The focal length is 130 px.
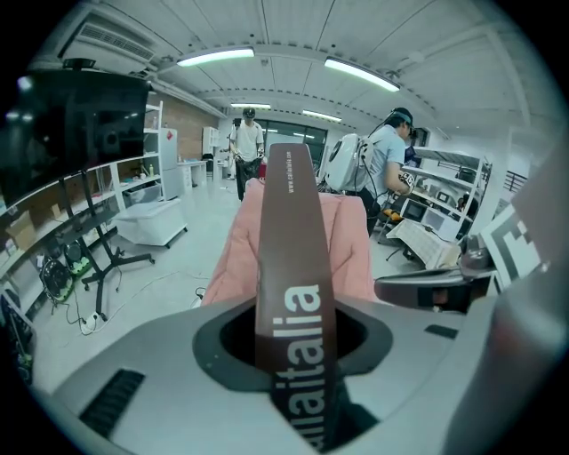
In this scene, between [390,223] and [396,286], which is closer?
[396,286]

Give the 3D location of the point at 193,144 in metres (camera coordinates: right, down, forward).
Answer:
(-2.896, -2.584, 3.308)

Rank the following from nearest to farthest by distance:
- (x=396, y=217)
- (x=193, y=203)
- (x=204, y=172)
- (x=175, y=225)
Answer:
1. (x=175, y=225)
2. (x=396, y=217)
3. (x=193, y=203)
4. (x=204, y=172)

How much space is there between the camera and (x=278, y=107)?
360.3 centimetres

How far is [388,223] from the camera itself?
2118 millimetres

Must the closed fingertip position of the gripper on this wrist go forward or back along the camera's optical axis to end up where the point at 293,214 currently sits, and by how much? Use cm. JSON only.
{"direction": "back", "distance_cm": 2.2}

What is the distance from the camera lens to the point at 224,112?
12.806 ft

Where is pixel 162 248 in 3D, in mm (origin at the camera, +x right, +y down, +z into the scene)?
(-1401, 242, 1191)

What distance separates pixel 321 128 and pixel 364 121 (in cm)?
164.4

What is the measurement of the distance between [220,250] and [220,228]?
47.1cm

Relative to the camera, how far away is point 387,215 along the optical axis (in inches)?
83.32

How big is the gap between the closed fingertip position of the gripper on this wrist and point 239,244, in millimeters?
459

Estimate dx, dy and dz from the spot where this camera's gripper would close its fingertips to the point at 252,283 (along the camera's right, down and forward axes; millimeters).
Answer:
(-143, 169, 390)

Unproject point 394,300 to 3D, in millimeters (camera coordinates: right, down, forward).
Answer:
(122, 84, 116)

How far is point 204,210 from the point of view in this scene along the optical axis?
86.16 inches

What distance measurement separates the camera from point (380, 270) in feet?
4.760

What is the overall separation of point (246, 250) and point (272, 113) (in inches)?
225.06

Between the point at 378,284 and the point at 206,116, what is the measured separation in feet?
19.545

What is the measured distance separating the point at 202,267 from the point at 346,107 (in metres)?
4.968

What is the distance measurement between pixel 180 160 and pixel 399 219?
5365 mm

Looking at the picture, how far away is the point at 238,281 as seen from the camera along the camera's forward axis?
1.427 ft

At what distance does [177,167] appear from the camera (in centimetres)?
235.6

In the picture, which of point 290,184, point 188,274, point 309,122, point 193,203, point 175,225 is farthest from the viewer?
point 309,122

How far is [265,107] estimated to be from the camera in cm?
340.8

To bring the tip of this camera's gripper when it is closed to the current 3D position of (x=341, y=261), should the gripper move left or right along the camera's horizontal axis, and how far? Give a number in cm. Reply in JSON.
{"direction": "right", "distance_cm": 25.7}

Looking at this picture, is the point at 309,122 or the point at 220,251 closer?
the point at 220,251

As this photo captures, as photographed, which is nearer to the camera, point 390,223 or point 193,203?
point 390,223
